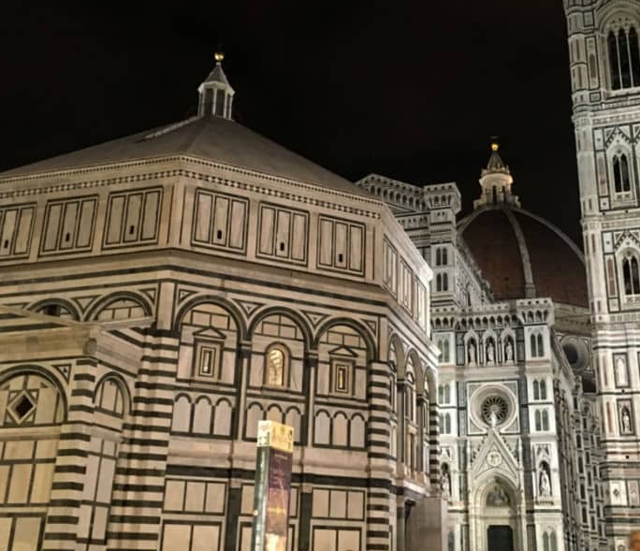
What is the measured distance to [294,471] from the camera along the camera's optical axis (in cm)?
2135

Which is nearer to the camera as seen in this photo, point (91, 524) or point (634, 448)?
point (91, 524)

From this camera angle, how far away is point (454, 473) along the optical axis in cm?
4601

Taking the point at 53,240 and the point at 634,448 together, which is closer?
the point at 53,240

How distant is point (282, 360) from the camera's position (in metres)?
22.3

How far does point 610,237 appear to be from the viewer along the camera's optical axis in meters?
45.6

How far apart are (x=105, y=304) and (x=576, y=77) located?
3702 centimetres

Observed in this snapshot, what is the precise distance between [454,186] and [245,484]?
34.2 metres

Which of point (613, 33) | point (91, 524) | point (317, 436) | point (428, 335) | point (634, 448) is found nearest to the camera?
point (91, 524)

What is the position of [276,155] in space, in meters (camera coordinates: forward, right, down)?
(26.65, -1.44, -3.98)

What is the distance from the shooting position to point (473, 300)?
57.6 meters

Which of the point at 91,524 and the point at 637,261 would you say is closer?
the point at 91,524

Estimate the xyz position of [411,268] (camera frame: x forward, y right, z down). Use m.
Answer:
(28.18, 3.20, -0.23)

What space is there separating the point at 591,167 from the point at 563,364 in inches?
554

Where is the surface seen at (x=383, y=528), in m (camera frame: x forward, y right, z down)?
(21.64, 1.69, 6.74)

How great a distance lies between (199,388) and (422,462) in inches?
378

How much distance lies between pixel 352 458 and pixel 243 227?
282 inches

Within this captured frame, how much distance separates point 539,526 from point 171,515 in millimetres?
28820

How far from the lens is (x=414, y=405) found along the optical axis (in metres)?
26.9

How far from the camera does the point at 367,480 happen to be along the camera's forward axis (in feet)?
72.4

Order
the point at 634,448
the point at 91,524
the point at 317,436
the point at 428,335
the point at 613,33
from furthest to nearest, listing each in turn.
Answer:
the point at 613,33
the point at 634,448
the point at 428,335
the point at 317,436
the point at 91,524

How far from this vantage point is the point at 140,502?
19.5 m

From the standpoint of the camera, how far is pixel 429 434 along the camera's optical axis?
2832 centimetres
